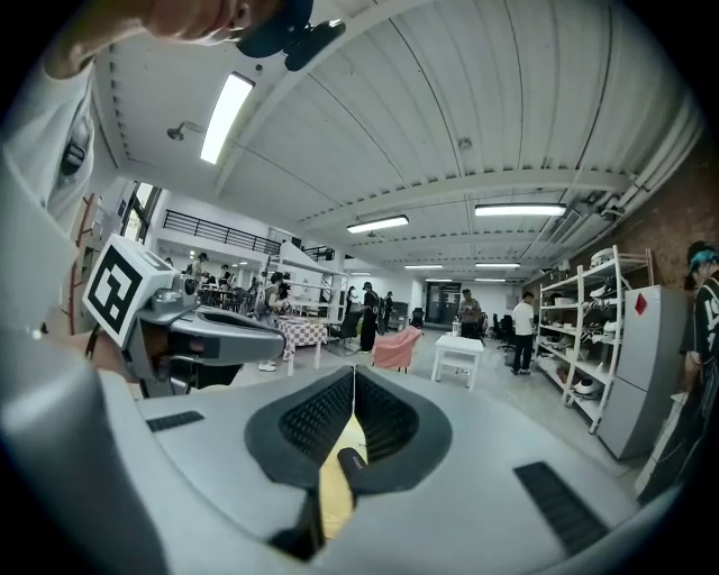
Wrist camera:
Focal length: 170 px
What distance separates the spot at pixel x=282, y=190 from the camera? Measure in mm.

About 2529 mm from the camera.

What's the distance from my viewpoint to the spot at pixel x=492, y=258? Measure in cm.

Close to 446.2 cm.

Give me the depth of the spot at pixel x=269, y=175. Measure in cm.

Approximately 213.1 cm.

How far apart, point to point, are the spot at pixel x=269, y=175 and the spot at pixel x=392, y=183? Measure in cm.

Approximately 183.0 cm.

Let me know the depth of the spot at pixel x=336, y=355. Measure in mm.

Estimated at 3424 mm.

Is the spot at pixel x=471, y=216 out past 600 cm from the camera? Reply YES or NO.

NO

